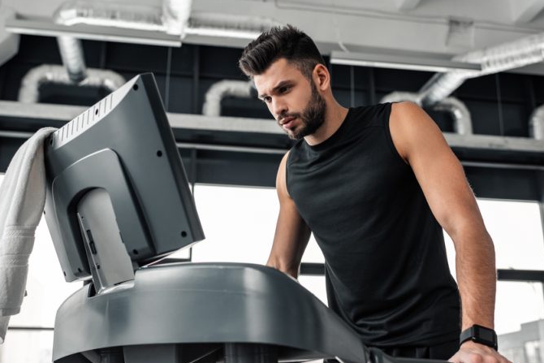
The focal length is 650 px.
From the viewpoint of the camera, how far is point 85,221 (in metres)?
0.95

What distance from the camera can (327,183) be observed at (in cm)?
135

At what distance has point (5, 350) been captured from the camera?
14.1 ft

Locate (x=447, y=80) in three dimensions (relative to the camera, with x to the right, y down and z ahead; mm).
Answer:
(1224, -701, 4583)

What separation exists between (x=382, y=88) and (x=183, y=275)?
15.8 ft

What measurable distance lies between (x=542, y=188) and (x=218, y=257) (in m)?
2.62

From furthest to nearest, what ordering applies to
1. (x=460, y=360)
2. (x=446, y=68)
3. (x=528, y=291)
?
(x=528, y=291), (x=446, y=68), (x=460, y=360)

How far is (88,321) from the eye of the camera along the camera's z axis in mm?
744

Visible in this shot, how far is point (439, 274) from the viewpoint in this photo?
1.26 meters

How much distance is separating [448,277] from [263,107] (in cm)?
385

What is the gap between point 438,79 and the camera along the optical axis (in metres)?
4.67

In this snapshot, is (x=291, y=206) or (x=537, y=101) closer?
(x=291, y=206)

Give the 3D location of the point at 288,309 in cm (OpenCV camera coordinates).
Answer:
(2, 12, 62)

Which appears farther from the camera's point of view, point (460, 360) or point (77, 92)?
point (77, 92)

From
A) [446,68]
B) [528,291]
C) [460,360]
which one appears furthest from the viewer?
[528,291]

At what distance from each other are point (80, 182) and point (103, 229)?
0.25ft

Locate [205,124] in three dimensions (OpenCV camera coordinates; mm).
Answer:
(-462, -392, 4504)

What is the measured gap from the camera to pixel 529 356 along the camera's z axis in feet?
16.0

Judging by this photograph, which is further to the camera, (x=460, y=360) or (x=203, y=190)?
(x=203, y=190)

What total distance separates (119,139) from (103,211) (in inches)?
4.4

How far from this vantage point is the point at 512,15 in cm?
511

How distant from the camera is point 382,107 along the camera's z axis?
135cm

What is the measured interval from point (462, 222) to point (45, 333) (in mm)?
3837
